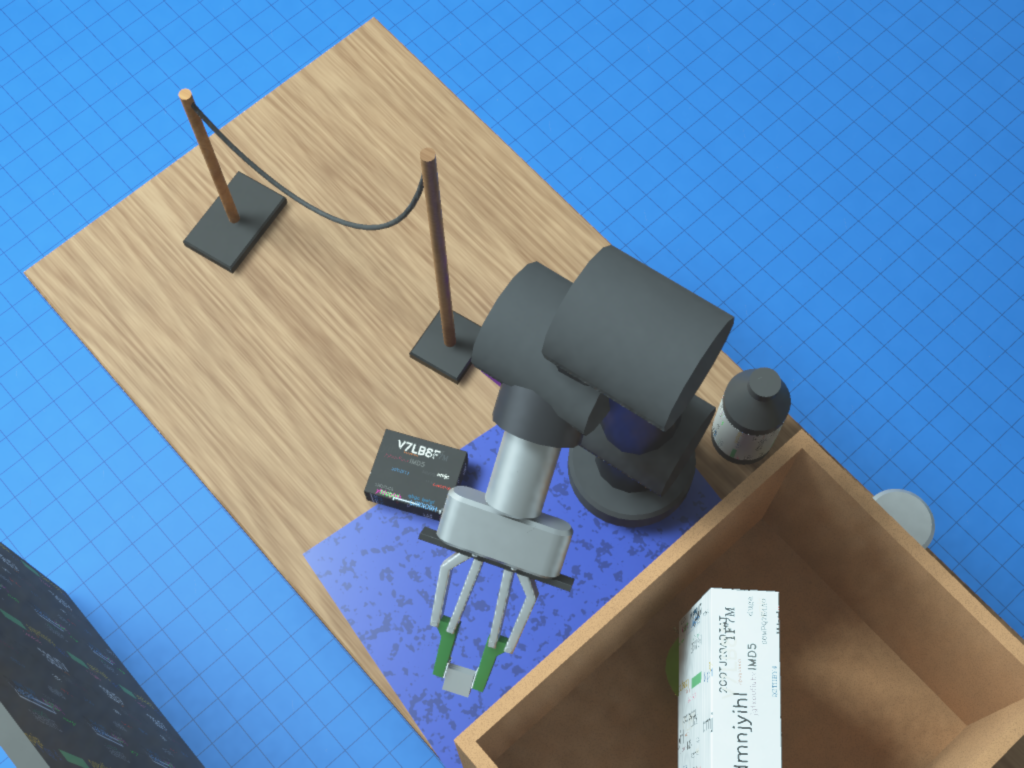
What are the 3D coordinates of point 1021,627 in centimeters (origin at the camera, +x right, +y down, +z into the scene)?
(80.8, 38.6, 221.2)

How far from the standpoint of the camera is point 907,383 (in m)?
2.368

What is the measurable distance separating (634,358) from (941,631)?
1.478 ft

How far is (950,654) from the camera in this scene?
125.0cm

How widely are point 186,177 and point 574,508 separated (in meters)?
0.578

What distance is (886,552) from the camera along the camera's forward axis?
3.980 feet

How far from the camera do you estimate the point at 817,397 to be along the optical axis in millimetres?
2360

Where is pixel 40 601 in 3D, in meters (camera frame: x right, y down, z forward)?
(-0.629, 0.290, 1.862)

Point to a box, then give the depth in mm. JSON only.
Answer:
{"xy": [414, 474], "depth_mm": 1402}

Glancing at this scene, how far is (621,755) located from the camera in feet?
4.351

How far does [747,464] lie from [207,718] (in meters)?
1.113

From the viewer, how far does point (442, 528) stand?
114.6cm

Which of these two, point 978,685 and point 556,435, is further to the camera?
point 978,685

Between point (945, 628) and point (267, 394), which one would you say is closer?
point (945, 628)

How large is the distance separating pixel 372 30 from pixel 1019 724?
1.034 metres

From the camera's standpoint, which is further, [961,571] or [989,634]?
[961,571]

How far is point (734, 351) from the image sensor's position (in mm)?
2392

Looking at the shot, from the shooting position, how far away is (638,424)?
114.3 centimetres

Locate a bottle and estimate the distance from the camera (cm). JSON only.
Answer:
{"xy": [750, 415], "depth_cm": 133.3}
